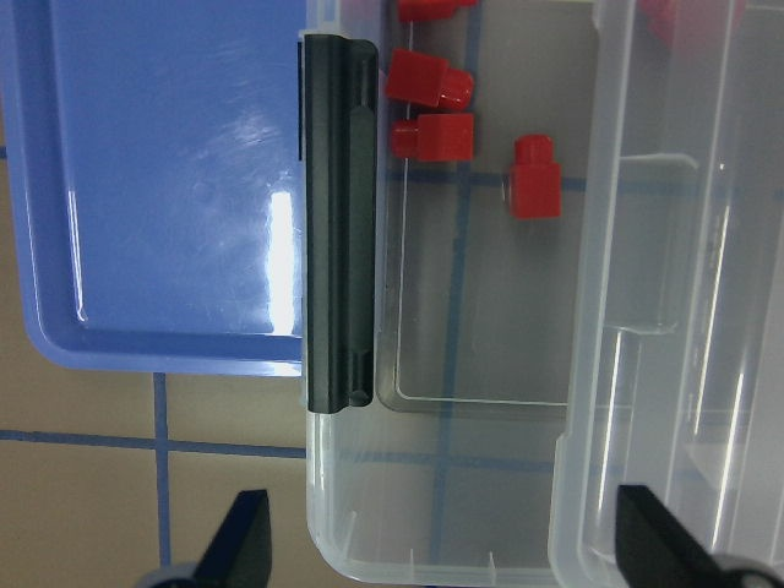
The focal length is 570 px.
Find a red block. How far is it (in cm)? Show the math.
Position in the image: (420, 79)
Endpoints: (390, 72), (472, 90)
Apparent size = sqrt((472 - 390)**2 + (90 - 72)**2) = 84 px
Physical size ~ 5.8 cm
Distance = focal length * physical size / apparent size = 570 * 5.8 / 84 = 39.4 cm
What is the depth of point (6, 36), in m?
0.389
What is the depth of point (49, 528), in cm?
50.4
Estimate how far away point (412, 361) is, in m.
0.460
